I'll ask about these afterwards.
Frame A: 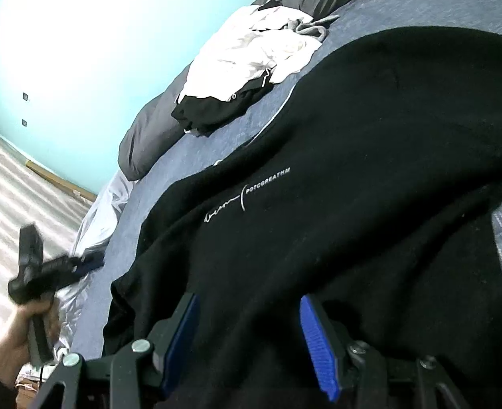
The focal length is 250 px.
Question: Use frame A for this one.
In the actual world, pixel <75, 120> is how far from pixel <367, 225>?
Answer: About 1.739 meters.

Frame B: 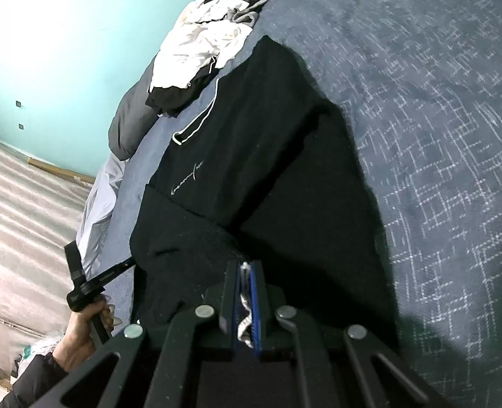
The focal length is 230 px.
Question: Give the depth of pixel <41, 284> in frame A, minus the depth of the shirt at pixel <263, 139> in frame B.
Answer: 0.039 meters.

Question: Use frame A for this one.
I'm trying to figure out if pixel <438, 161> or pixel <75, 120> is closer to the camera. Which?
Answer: Pixel <438, 161>.

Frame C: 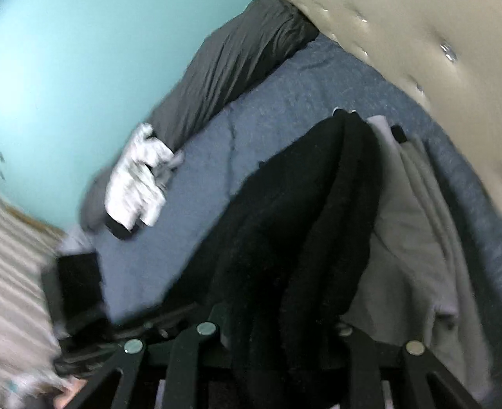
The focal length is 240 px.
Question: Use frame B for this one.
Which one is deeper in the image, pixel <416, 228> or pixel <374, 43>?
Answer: Pixel <374, 43>.

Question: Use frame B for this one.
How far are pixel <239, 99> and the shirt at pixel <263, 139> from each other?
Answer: About 0.104 meters.

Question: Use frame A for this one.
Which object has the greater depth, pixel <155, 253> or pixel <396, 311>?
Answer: Pixel <155, 253>.

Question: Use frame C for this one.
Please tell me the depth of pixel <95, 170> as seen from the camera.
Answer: About 1.499 meters.

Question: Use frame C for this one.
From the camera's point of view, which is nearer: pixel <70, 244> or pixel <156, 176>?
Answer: Pixel <156, 176>.

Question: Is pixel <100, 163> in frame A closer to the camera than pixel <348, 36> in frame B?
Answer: No.

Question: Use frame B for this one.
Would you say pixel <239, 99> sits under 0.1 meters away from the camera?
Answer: No.

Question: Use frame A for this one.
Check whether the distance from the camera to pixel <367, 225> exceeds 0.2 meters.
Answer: No.

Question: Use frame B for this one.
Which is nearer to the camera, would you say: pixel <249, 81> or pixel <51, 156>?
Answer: Pixel <249, 81>.

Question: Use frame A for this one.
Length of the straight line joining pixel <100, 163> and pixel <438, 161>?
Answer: About 1.841 meters.

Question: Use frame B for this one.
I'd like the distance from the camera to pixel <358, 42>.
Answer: About 0.167 meters.

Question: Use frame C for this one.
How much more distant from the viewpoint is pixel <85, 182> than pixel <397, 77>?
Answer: About 1.299 meters.

